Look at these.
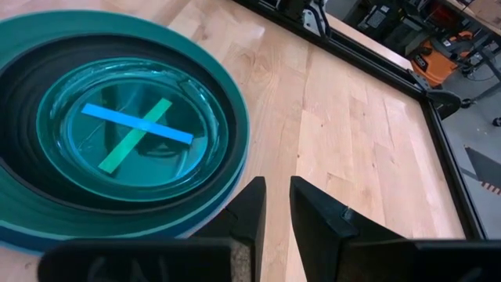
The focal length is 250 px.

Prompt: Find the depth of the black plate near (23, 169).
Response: 17.0 centimetres

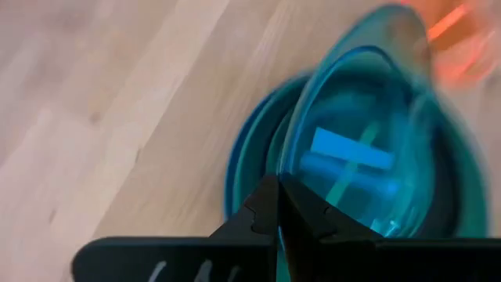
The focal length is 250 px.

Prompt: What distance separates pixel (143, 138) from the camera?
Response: 23.3 centimetres

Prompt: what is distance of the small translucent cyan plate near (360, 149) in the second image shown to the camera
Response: 24.7 centimetres

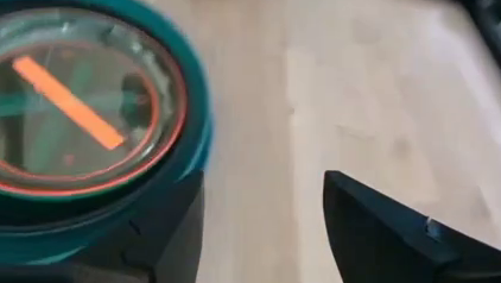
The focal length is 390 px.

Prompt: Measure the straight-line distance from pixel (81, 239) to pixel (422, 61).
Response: 43.2 centimetres

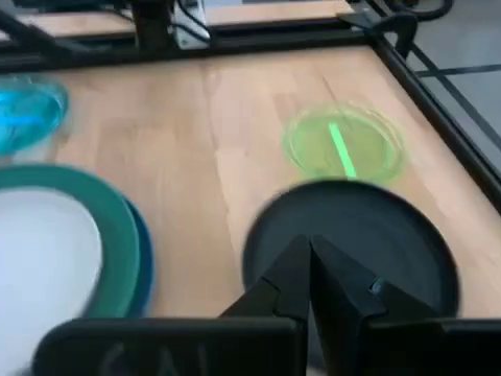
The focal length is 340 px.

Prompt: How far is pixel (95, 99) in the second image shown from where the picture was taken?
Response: 23.0 centimetres

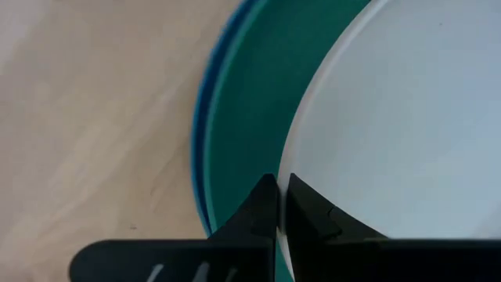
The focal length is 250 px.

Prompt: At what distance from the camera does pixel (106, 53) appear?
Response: 12.7 centimetres

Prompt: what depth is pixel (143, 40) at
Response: 12.9 centimetres

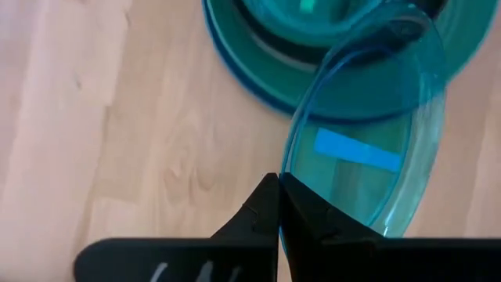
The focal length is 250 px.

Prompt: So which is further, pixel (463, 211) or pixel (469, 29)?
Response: Pixel (463, 211)

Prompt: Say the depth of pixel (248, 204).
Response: 7.4 centimetres

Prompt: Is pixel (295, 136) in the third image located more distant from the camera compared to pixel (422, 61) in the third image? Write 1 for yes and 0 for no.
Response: 0

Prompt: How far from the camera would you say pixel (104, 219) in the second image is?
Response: 21.6 centimetres

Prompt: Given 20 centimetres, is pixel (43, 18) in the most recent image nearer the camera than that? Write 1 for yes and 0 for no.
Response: 0

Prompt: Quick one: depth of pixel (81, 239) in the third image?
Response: 19.6 centimetres

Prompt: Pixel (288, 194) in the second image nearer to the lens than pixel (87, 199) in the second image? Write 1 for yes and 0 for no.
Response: 1

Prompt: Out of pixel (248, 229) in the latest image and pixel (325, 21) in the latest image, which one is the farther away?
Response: Pixel (325, 21) in the latest image

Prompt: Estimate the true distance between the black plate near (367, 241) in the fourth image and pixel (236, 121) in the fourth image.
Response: 23.2 centimetres

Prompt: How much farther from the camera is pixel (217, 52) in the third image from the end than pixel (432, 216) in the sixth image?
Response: 29.8 centimetres

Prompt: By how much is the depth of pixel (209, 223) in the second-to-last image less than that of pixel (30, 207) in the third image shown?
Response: 5.0 centimetres

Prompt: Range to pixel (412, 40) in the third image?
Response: 49.6 centimetres

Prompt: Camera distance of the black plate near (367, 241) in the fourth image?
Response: 32.9 centimetres

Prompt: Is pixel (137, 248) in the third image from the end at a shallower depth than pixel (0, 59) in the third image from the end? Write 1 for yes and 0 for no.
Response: 1

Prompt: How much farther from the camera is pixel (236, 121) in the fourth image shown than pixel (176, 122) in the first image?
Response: 19.9 centimetres

